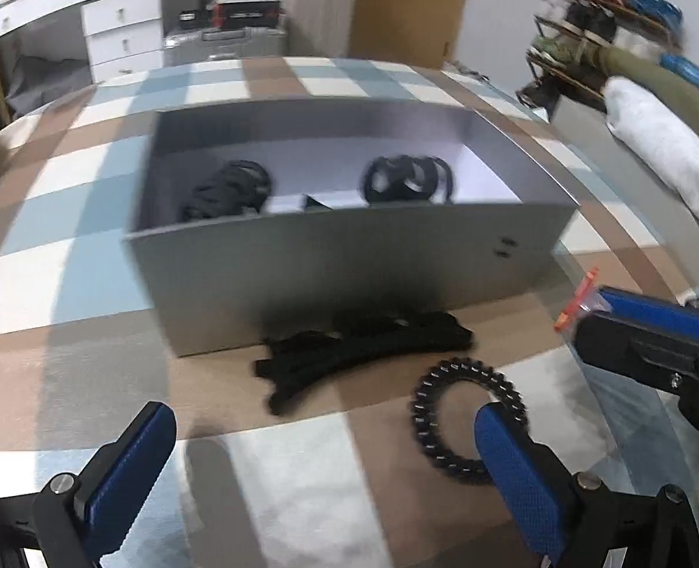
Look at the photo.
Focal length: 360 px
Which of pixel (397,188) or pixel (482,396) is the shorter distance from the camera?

Pixel (482,396)

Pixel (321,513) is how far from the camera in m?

0.103 meters

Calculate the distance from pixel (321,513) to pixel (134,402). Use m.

0.082 meters

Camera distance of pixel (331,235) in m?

0.110 meters

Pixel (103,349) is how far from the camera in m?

0.126 meters

